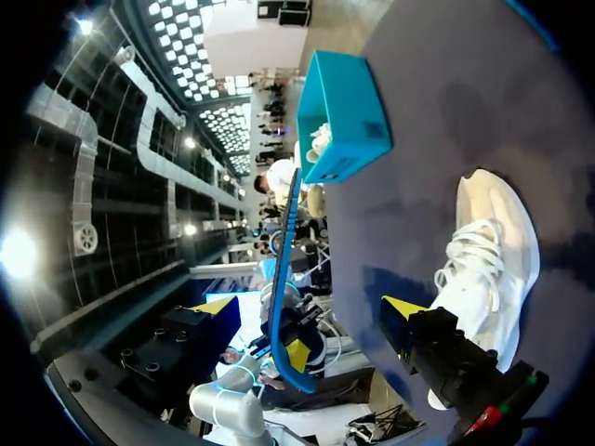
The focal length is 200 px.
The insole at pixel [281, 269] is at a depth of 12.4 cm.
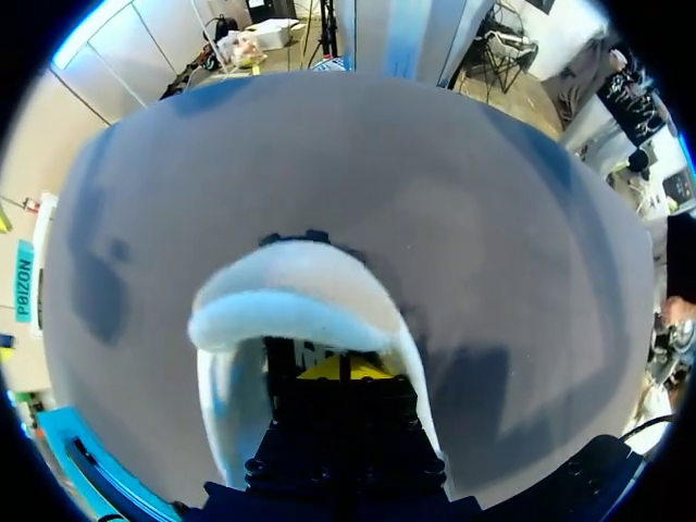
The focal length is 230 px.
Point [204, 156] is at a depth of 18.3 cm.
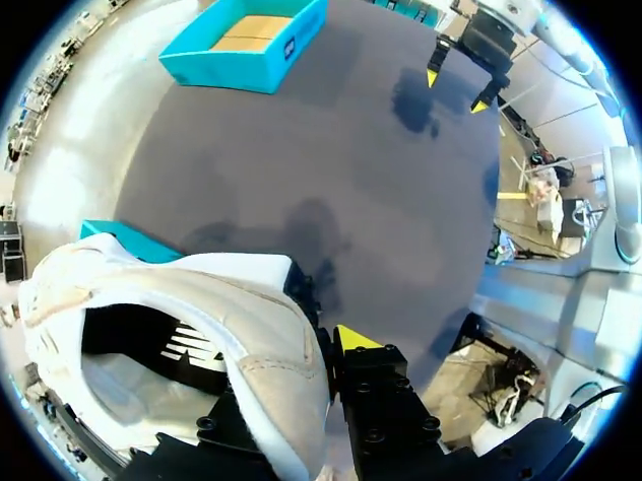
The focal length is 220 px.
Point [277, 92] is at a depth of 40.1 cm.
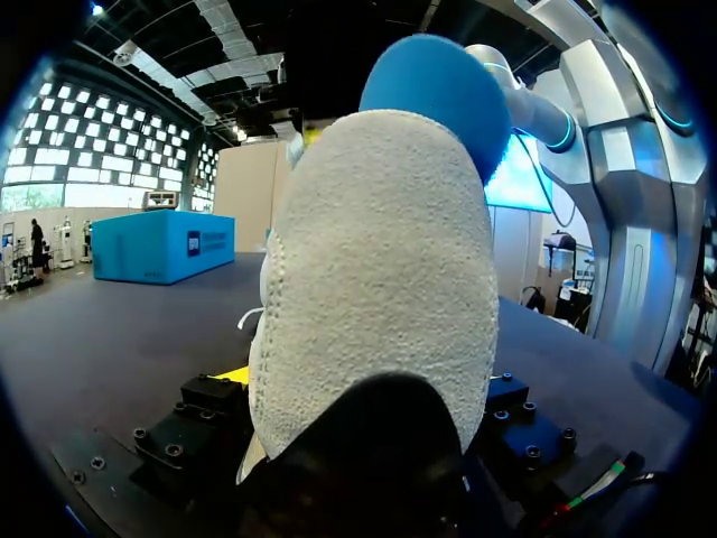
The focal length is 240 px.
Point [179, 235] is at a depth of 37.0 cm.
